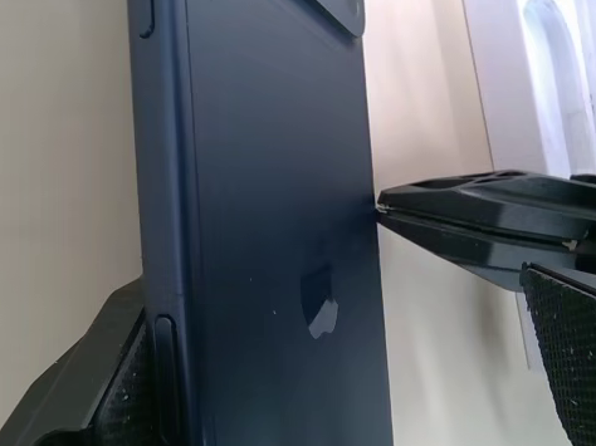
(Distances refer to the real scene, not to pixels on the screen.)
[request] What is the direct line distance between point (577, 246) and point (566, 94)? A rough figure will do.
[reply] 0.14 m
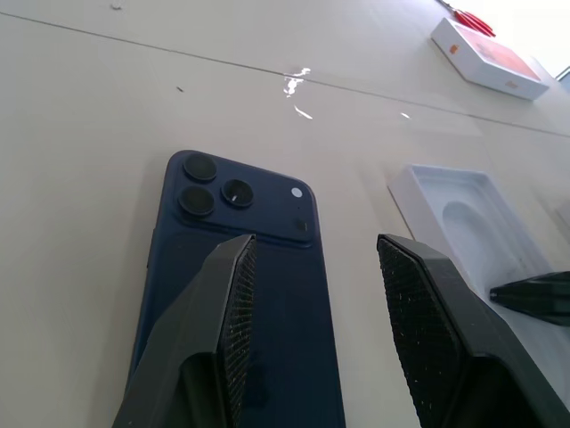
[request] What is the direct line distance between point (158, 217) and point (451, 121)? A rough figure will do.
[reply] 0.31 m
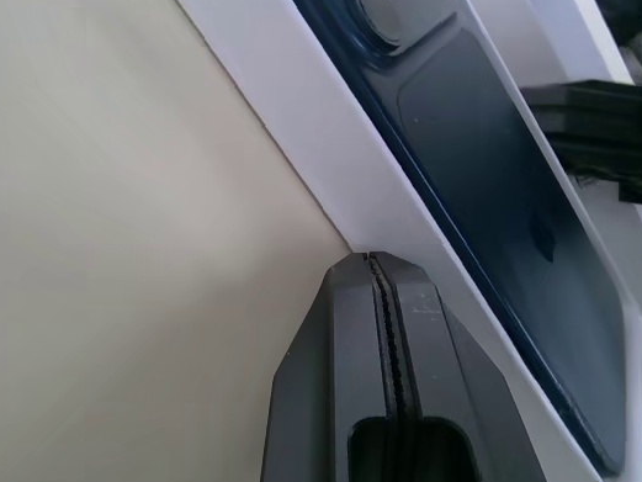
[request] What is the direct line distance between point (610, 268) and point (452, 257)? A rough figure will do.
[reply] 0.09 m
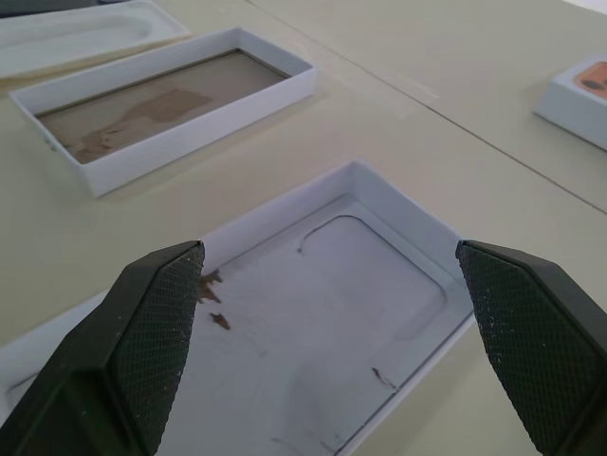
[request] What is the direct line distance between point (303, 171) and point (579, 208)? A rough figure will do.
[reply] 0.17 m
